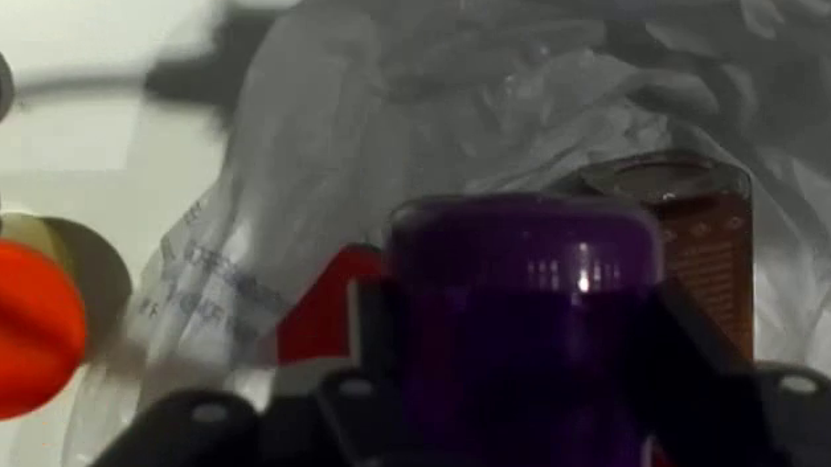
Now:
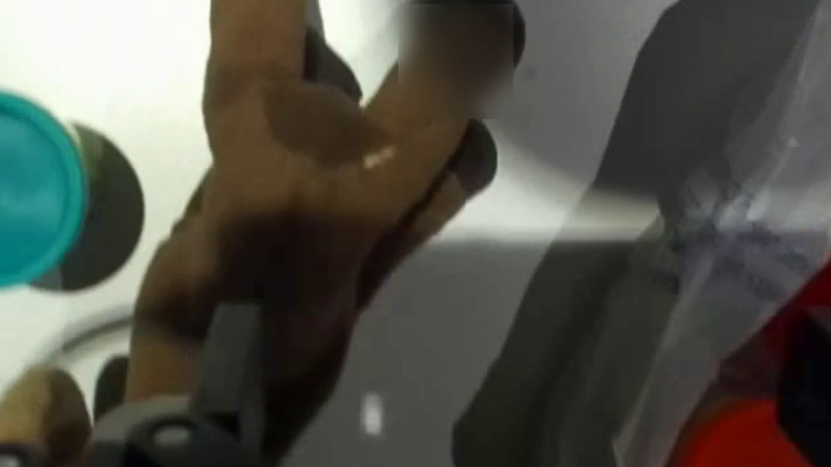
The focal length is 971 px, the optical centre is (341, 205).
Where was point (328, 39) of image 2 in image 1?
out of view
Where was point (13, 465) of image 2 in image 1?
on the gripper
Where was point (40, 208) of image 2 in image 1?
out of view
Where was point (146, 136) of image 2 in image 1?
out of view
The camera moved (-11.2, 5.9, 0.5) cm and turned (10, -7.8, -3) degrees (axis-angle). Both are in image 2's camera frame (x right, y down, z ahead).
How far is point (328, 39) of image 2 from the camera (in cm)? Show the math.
Match in image 1: out of view, so can't triangulate
Depth by eye ≈ 30.0 cm
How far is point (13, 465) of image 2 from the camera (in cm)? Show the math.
Match in image 1: it moves with the camera, so can't triangulate
Depth by eye ≈ 10.7 cm
